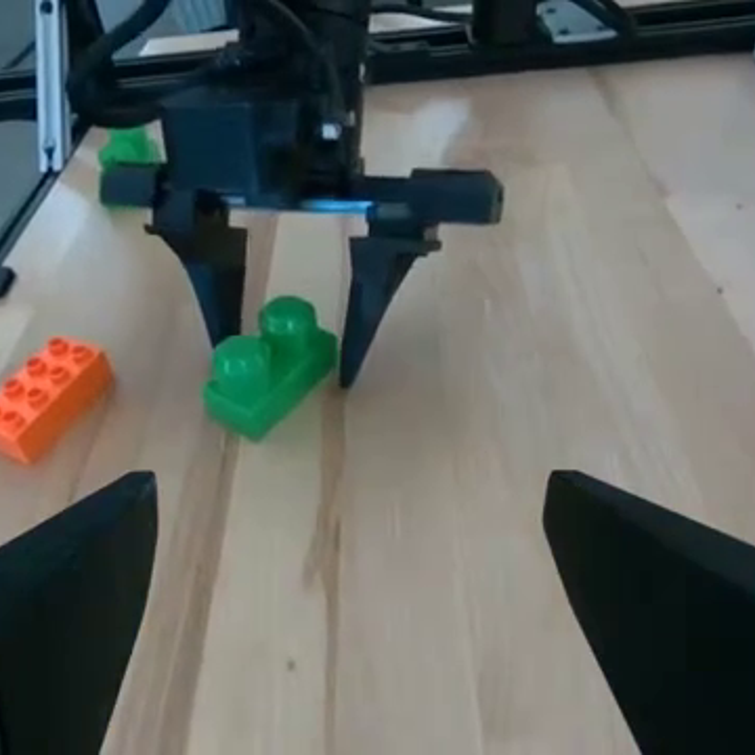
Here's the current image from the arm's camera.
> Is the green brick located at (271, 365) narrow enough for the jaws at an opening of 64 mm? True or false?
true
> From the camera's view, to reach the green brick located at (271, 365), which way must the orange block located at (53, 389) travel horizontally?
right
